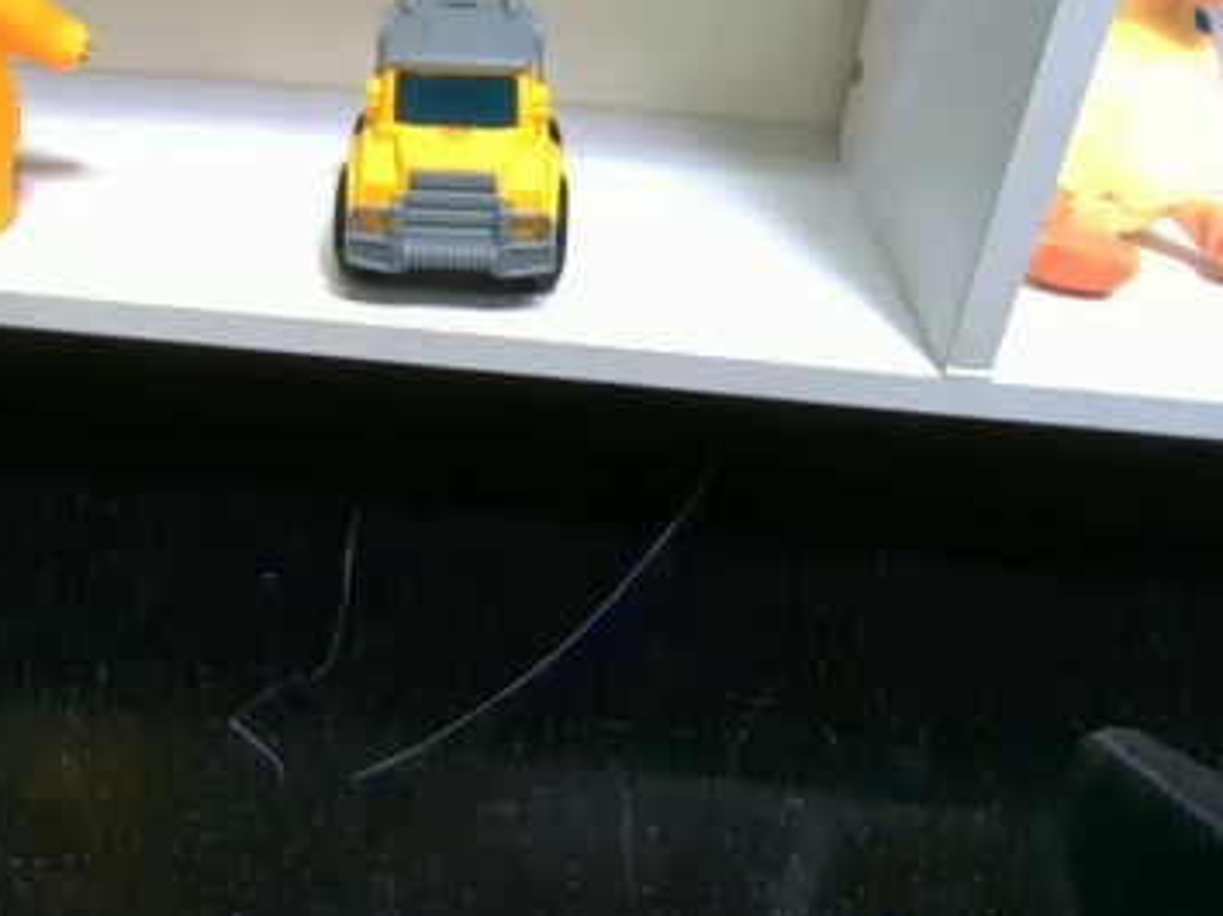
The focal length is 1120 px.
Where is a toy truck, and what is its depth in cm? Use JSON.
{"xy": [450, 178], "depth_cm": 28.6}
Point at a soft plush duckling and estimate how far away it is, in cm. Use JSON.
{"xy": [1148, 153], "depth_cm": 33.3}
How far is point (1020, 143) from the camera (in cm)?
26.1
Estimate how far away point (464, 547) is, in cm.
37.1
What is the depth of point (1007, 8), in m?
0.274
